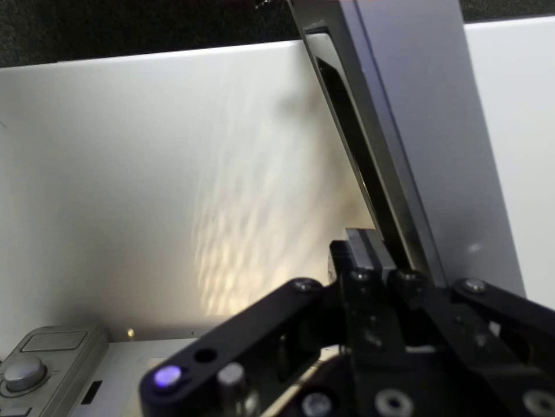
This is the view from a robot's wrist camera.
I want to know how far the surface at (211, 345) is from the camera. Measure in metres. 0.094 m.
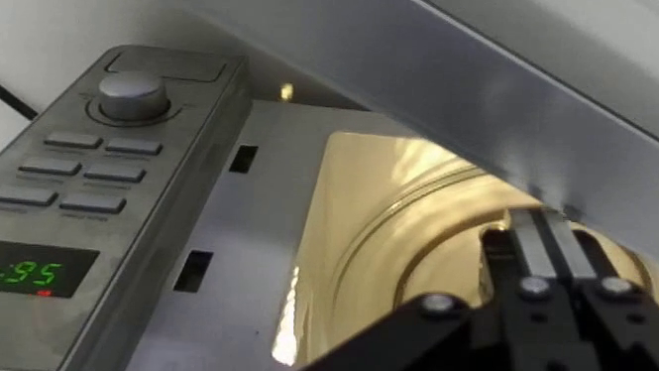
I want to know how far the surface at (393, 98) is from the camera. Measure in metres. 0.154 m.
